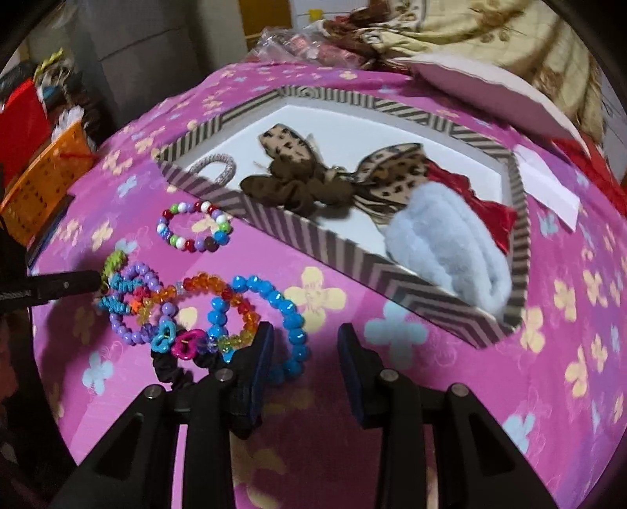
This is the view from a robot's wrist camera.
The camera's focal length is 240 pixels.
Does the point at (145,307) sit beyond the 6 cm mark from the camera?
Yes
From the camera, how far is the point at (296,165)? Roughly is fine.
15 cm from the camera.
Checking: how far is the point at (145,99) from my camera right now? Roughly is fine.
Approximately 80 cm.
